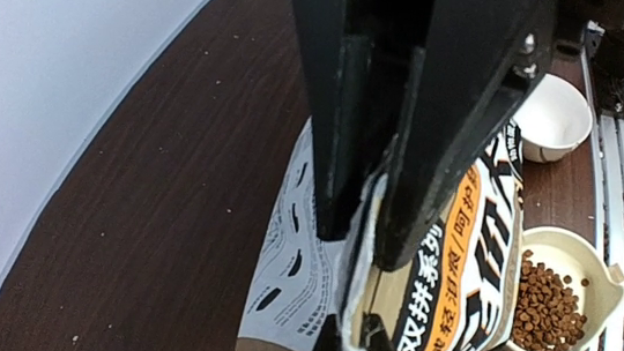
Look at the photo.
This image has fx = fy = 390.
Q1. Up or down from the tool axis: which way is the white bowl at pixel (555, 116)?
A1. You'd move down.

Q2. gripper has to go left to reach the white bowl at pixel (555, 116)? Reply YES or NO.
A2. NO

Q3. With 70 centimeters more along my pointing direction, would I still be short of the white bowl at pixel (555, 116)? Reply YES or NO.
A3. NO

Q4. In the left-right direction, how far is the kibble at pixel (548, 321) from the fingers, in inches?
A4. For the kibble at pixel (548, 321): 6.9 inches right.

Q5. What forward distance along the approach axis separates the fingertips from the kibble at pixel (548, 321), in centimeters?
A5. That'd be 13.0 centimeters.

